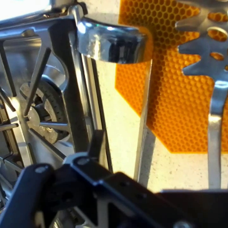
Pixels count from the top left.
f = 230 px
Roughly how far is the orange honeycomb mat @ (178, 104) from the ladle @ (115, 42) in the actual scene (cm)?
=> 8.7 centimeters
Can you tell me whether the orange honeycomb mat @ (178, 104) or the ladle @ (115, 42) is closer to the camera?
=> The ladle
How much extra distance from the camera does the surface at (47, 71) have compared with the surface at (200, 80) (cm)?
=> 17.5 centimeters
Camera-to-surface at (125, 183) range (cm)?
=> 9.2 centimeters
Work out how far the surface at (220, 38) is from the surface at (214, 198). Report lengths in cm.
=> 12.8 centimeters
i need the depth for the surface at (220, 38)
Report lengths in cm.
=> 17.3 centimeters
